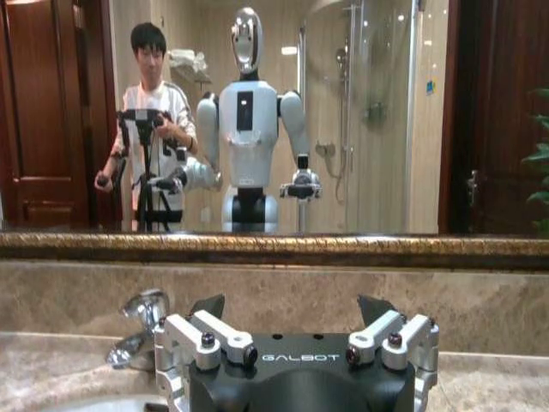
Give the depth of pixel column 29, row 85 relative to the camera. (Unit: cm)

179 cm

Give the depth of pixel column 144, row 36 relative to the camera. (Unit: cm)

149 cm

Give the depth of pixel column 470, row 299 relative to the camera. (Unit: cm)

47 cm

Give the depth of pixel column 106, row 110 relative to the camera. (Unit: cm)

184 cm

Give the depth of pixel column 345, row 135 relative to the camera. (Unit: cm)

261 cm

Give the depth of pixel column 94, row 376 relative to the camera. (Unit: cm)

47 cm

